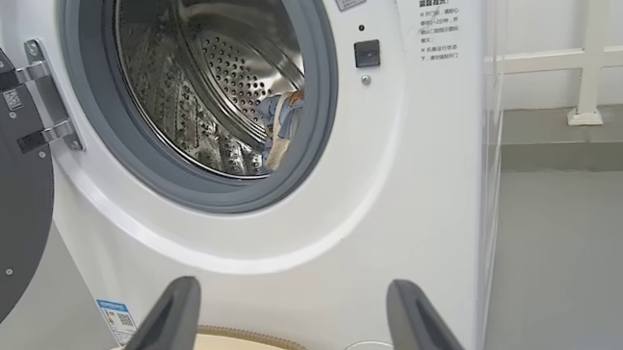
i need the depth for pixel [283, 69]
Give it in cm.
~75.1 cm
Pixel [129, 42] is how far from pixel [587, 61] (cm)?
~96.8 cm
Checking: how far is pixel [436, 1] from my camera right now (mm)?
~367 mm
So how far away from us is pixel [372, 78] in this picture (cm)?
~42.5 cm
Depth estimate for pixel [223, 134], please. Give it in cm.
~69.8 cm
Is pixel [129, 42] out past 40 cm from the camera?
yes
